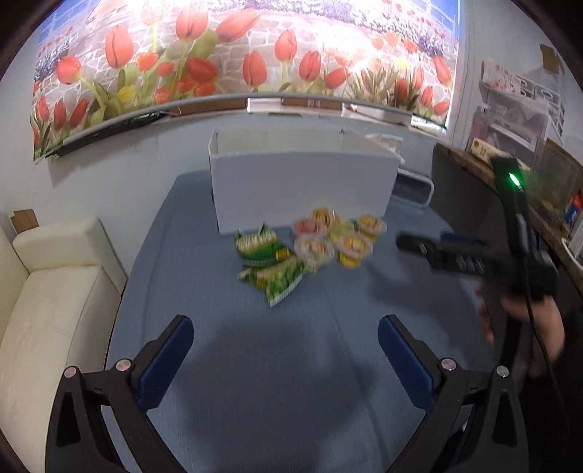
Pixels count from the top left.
depth check: the green packets at 279,277 beyond the dark cabinet at 473,203? Answer yes or no.

no

Estimate the camera's range to the surface at 291,392.

167 millimetres

Say the depth of the surface at 309,79.

462 millimetres

